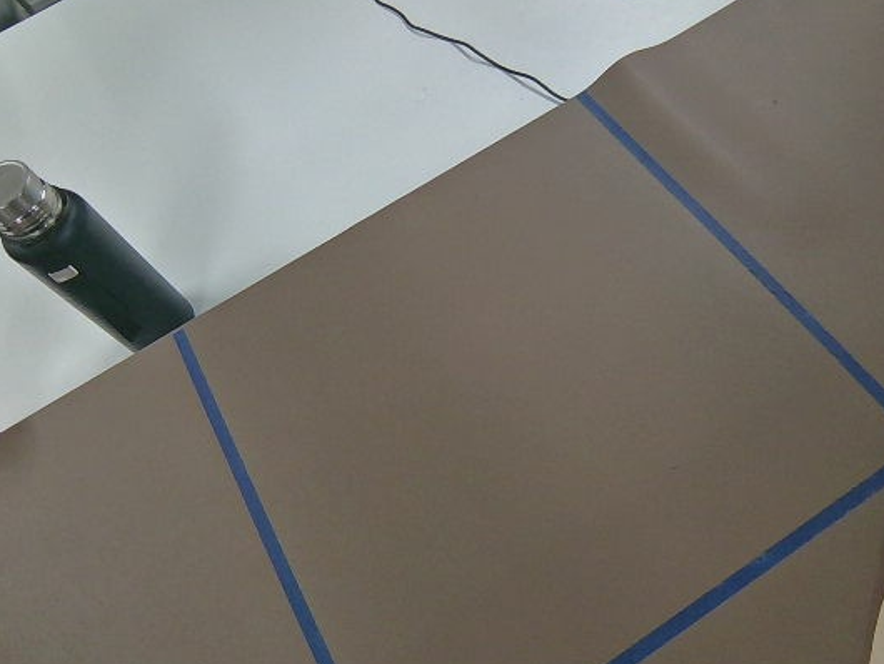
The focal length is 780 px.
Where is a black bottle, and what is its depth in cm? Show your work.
Location: (52, 231)
Edge pixels: (48, 285), (107, 224)
Size in the image = √((107 - 48)² + (285 - 224)²) = 85 px
Actual size ≈ 6.6 cm
Distance from the camera = focal length · actual size / size in the image = 780 · 6.6 / 85 = 60.6 cm
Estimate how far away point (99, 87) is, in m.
0.95
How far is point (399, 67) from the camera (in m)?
0.89
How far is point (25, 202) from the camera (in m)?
0.57
